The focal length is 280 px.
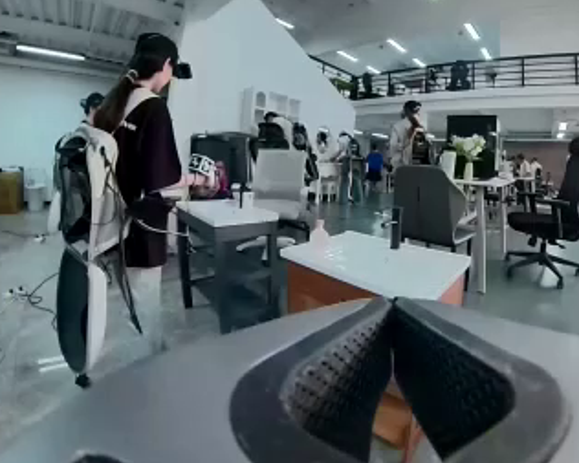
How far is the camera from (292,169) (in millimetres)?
2464

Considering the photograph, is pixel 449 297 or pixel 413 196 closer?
pixel 449 297

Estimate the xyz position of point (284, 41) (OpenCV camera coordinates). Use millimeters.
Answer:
(-286, -3350, 4334)

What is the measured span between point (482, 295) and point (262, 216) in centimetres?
146.7

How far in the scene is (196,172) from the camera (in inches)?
47.24

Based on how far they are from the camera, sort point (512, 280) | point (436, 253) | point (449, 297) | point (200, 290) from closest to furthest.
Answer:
1. point (449, 297)
2. point (436, 253)
3. point (512, 280)
4. point (200, 290)

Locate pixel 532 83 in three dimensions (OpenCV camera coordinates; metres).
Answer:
(5.267, -3.152, 3.921)

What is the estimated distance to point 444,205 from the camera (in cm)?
122.5

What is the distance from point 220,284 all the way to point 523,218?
215.3 centimetres

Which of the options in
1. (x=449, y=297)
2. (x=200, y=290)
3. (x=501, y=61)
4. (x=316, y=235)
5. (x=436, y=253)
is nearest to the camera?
(x=449, y=297)

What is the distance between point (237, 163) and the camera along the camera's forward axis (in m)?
2.977

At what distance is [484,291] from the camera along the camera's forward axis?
5.026 ft

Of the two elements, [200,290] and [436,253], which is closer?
[436,253]

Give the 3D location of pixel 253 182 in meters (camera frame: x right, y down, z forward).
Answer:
(-0.330, -0.435, 2.565)

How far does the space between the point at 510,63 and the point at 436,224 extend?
638.3 centimetres

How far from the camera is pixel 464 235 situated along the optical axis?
4.521ft

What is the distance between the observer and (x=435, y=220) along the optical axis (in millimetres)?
1297

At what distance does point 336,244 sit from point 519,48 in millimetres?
7016

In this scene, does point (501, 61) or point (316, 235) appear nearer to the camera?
point (316, 235)

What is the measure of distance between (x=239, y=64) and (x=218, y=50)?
16.13 inches

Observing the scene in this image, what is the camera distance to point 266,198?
2.552 meters

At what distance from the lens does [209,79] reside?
3.542m

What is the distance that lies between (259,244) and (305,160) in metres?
0.824
